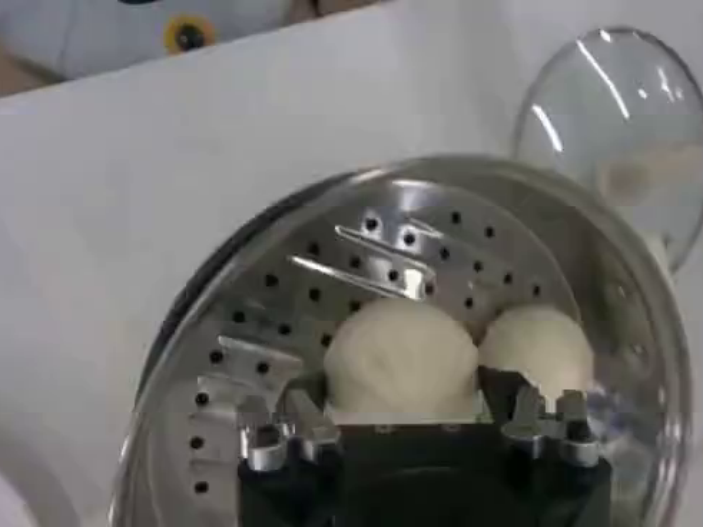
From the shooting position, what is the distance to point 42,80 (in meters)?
0.809

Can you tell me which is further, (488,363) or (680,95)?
(680,95)

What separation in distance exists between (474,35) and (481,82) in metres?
0.045

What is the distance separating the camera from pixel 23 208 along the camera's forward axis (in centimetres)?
34.5

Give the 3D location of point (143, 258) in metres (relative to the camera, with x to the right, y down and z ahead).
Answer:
(-0.158, -0.004, 0.369)

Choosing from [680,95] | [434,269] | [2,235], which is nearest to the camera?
[434,269]

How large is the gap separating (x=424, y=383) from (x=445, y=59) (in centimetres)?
35.6

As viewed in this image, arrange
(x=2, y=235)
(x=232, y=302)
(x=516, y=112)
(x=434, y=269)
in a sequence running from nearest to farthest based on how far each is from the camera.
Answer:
(x=232, y=302), (x=434, y=269), (x=2, y=235), (x=516, y=112)

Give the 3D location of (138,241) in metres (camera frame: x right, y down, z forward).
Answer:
(-0.162, -0.017, 0.368)

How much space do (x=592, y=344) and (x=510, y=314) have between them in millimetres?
70

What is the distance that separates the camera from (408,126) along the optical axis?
428 millimetres

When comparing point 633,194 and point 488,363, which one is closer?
point 488,363

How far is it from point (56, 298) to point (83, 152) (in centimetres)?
10.8

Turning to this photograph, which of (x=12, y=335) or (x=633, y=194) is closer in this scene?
(x=12, y=335)

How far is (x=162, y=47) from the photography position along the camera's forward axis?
78.7cm

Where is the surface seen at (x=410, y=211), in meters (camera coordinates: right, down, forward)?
(0.034, -0.030, 0.266)

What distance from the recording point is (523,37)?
1.503ft

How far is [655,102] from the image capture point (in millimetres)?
508

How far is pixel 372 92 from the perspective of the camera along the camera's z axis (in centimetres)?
41.7

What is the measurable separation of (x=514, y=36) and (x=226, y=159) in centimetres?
30.7

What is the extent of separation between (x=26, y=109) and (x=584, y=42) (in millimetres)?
510

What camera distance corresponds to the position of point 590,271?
0.279 meters

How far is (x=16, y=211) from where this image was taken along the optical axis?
1.129 feet
